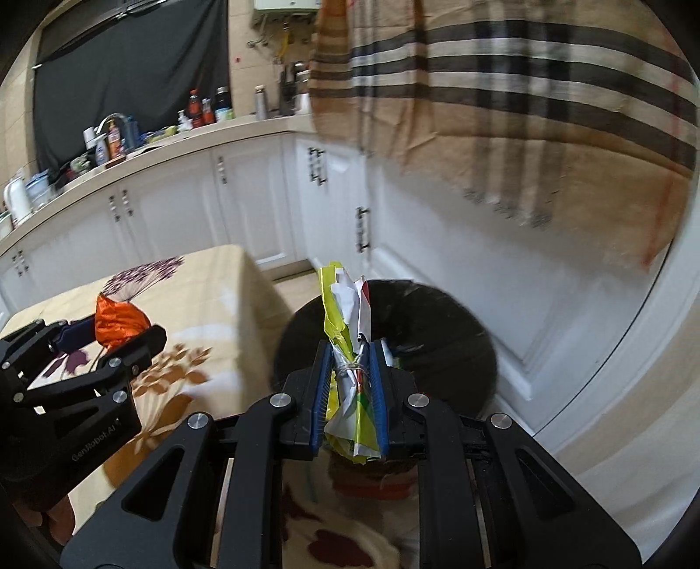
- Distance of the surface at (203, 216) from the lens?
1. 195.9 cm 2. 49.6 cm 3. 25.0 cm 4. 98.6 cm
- 4.
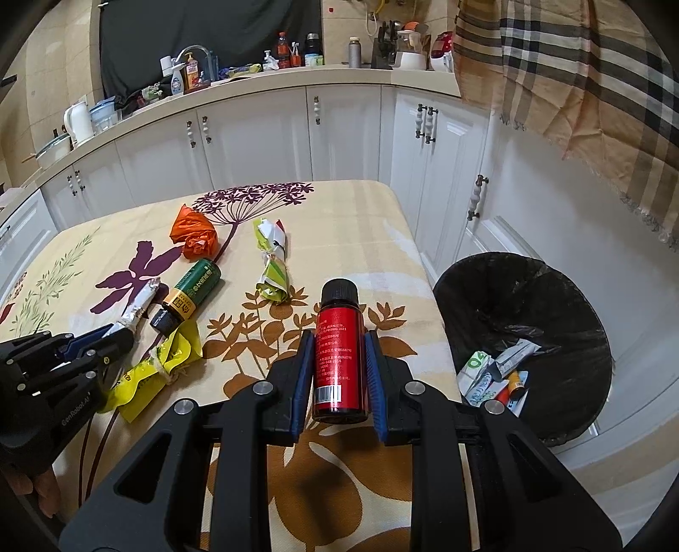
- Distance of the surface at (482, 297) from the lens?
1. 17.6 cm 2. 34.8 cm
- 2.
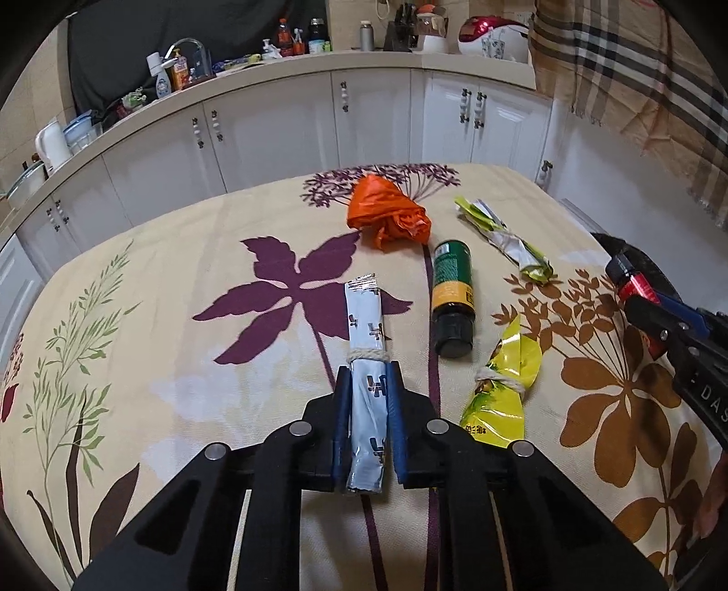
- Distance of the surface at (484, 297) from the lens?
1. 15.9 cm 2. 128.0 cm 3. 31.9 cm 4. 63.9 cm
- 1.
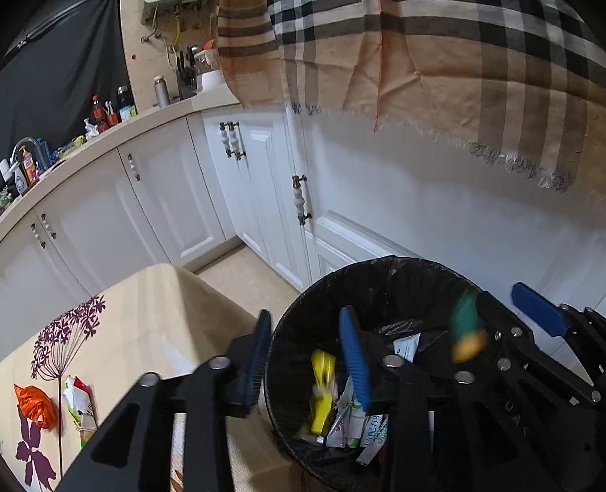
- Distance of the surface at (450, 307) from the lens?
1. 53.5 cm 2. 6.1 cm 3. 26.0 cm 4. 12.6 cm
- 3.
